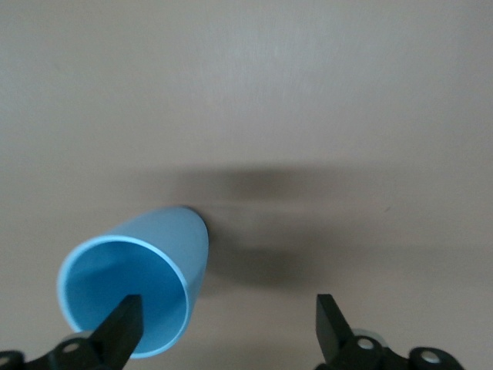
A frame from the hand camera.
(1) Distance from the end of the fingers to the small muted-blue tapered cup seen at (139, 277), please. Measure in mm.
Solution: 106
